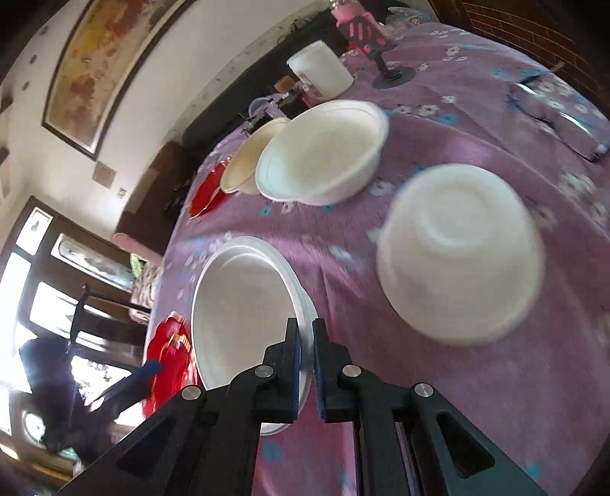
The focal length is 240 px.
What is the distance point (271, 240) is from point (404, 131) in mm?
203

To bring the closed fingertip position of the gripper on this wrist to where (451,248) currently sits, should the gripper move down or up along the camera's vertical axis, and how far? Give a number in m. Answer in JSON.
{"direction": "up", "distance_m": 0.044}

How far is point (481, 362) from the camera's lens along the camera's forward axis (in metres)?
0.103

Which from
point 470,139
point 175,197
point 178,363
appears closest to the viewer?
point 470,139

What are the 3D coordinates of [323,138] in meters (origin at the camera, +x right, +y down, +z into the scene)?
(0.028, -0.151, 0.254)

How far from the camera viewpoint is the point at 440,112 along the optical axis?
19.0cm

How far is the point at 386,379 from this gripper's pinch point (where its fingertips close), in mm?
72

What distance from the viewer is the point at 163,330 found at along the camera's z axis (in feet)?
0.990

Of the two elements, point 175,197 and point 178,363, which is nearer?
point 178,363

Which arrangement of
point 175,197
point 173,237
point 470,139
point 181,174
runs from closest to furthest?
point 470,139
point 173,237
point 175,197
point 181,174

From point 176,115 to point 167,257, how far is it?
1.650 m

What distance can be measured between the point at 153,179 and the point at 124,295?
207.8 centimetres

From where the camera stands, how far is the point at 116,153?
1.572 meters

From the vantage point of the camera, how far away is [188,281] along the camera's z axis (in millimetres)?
404

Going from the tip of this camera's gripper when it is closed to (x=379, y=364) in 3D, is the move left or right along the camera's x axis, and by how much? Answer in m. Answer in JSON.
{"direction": "right", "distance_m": 0.054}

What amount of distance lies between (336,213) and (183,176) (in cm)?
174.3

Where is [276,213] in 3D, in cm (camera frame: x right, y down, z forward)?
(-3.2, -6.5, 30.2)

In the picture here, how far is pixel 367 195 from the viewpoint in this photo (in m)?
0.216

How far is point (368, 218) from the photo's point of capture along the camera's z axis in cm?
20.6

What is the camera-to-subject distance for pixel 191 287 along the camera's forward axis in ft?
1.263

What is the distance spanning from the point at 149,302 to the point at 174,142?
56.71 inches

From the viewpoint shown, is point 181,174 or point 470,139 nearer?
point 470,139

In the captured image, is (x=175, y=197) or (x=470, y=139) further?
(x=175, y=197)

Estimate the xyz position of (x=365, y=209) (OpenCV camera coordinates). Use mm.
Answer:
(61, -51, 212)

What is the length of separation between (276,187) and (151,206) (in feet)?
4.843

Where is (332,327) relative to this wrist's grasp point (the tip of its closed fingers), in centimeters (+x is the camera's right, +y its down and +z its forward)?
(2.4, 1.6, 5.4)

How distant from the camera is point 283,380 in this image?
0.251 ft
